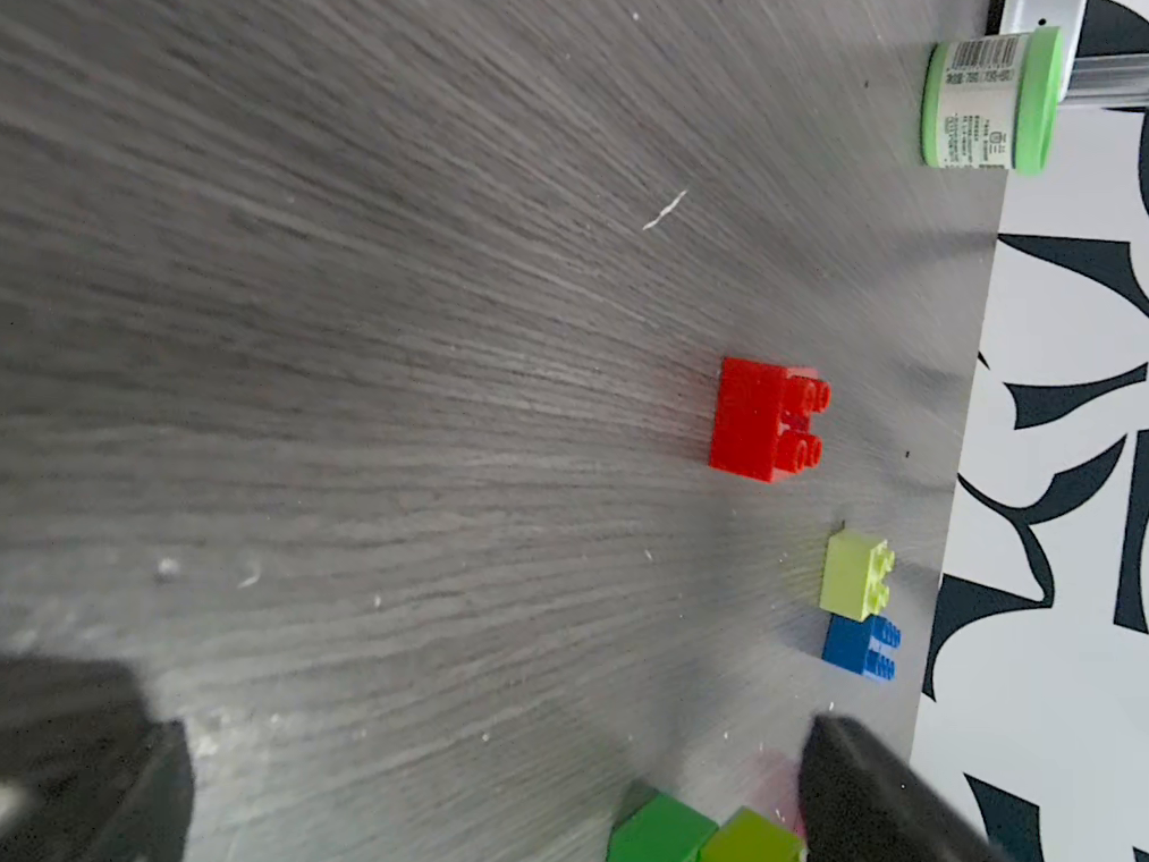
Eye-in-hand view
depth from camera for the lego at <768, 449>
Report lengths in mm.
roughly 219mm
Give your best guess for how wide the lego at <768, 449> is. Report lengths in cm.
roughly 2.9cm
